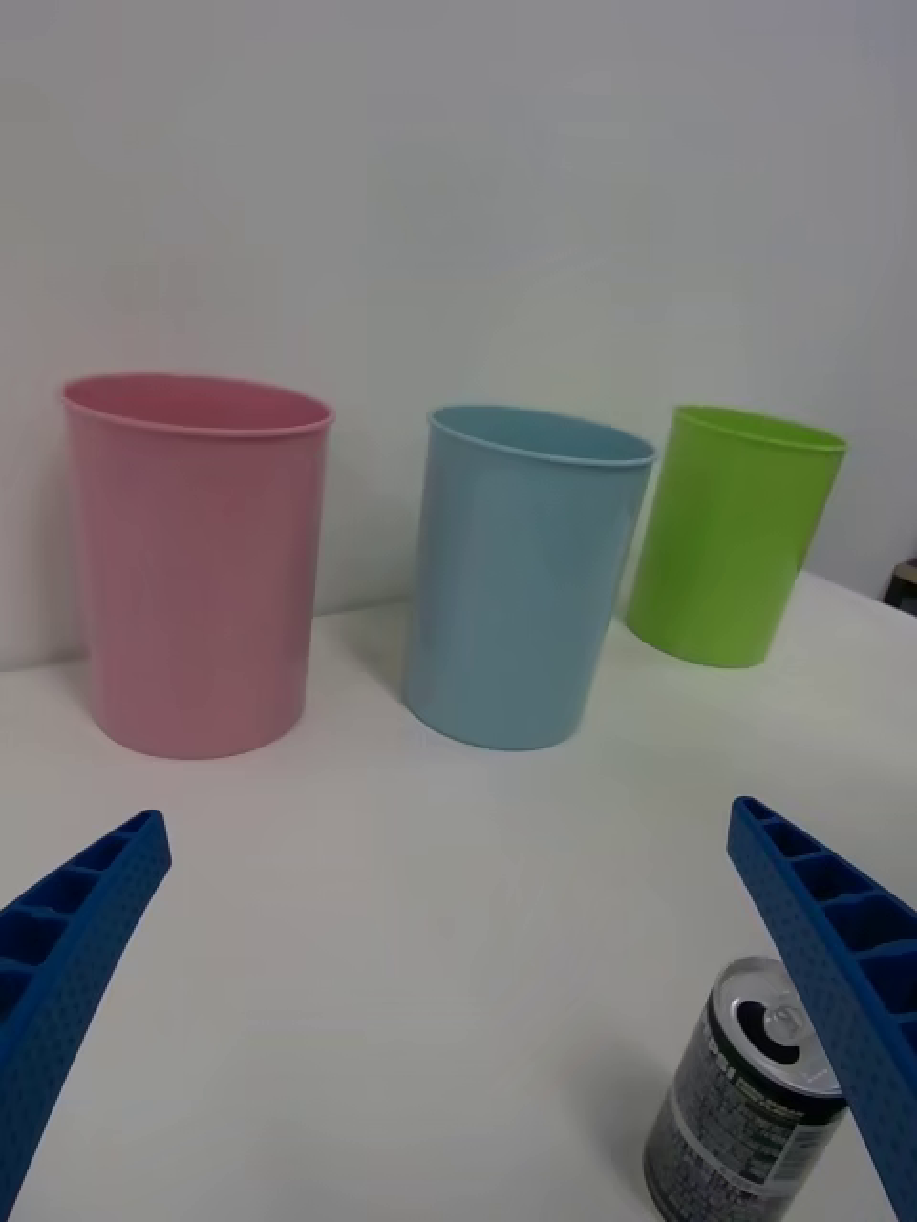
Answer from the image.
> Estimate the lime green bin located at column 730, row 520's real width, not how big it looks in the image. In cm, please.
14.8 centimeters
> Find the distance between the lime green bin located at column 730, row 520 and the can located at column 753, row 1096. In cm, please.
51.7 centimeters
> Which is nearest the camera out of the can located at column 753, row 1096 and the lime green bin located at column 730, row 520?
the can
